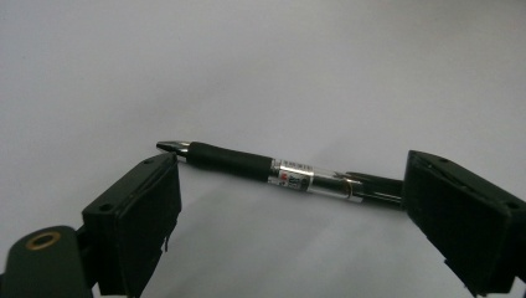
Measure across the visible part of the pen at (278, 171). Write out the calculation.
Actual size ~ 1.1 cm
Edges: (276, 184), (281, 159)
Size in pixels = sqrt((281 - 276)**2 + (184 - 159)**2) = 25 px
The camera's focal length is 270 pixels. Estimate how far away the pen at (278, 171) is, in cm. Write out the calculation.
Distance from the camera = focal length * actual size / size in pixels = 270 * 1.1 / 25 = 11.9 cm
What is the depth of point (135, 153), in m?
0.128
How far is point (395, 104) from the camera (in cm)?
15.5
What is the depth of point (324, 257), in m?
0.113
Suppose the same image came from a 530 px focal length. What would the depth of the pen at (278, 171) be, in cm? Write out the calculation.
Distance from the camera = focal length * actual size / size in pixels = 530 * 1.1 / 25 = 23.3 cm
